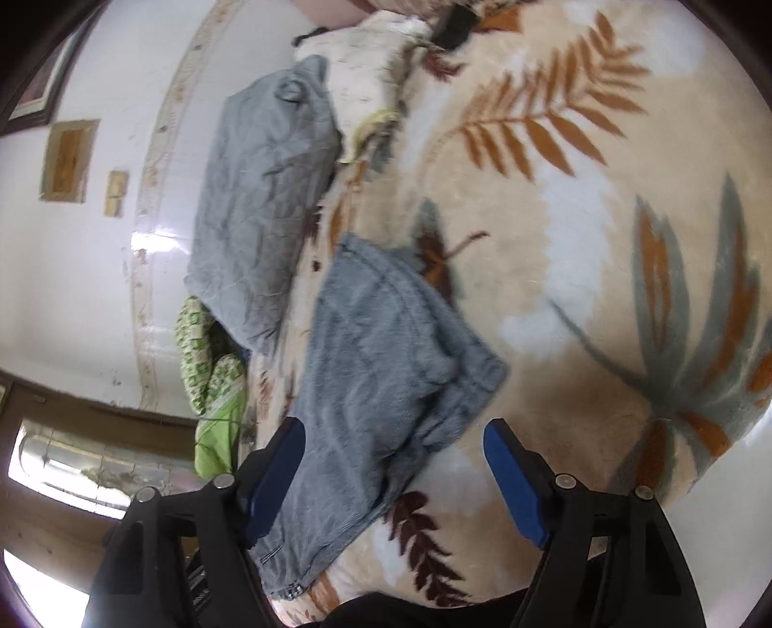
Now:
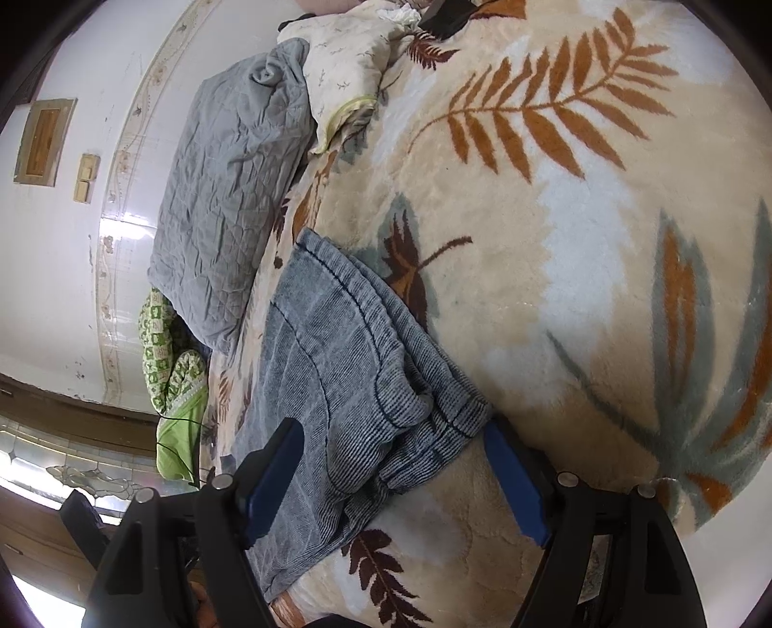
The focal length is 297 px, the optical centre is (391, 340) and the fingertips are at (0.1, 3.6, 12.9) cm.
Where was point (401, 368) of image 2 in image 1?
[434, 337]
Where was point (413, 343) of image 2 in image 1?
[443, 320]
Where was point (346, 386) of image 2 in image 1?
[387, 362]
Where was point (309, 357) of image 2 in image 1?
[355, 342]
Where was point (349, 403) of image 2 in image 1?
[390, 375]
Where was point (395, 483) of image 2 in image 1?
[430, 439]
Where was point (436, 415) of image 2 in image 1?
[463, 376]
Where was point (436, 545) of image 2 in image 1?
[468, 496]
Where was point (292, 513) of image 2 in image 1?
[336, 488]
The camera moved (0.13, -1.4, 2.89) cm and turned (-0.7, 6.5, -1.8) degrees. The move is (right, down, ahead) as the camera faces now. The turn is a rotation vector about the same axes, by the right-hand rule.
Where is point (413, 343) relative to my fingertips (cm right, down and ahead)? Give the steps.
In image 1: (443, 320)
Lens distortion: small
Corrected for the turn = (443, 320) rotated by (0.7, -6.5, 1.8) degrees = (409, 318)
Shift in y = 318 - 343 = -25 px
Pixels from centre = 318 - 340 = -22 px
Depth = (focal length * move down - pixels from centre * move ahead) / shift = (297 * (-1.4) - (-22) * 2.89) / (-25) = (-415.8 - (-63.58)) / (-25) = -352.22 / (-25) = 14.1 cm
Right of the camera = (x - centre x) * depth / focal length = (413 - 391) * 14.1 / 297 = 1.0 cm
Down from the camera = (y - centre y) * depth / focal length = (343 - 340) * 14.1 / 297 = 0.1 cm
Offset = (right, down, depth) - fingertips = (1.0, 0.1, 14.1) - (0.1, 3.6, 12.9) = (0.9, -3.5, 1.2) cm
If I closed now, would that point be between the fingertips? no
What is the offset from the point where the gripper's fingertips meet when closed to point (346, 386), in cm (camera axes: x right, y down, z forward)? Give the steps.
In image 1: (387, 362)
Lens distortion: small
Corrected for the turn = (387, 362) rotated by (0.7, -6.5, 1.8) degrees = (352, 358)
Shift in y = 358 - 386 = -28 px
Pixels from centre = 358 - 340 = 18 px
Depth = (focal length * move down - pixels from centre * move ahead) / shift = (297 * (-1.4) - 18 * 2.89) / (-28) = (-415.8 - 52.02) / (-28) = -467.82 / (-28) = 16.7 cm
Right of the camera = (x - centre x) * depth / focal length = (346 - 391) * 16.7 / 297 = -2.5 cm
Down from the camera = (y - centre y) * depth / focal length = (386 - 340) * 16.7 / 297 = 2.6 cm
Offset = (right, down, depth) - fingertips = (-2.5, 2.6, 16.7) - (0.1, 3.6, 12.9) = (-2.6, -1.0, 3.8) cm
If I closed now, would that point be between the fingertips? no
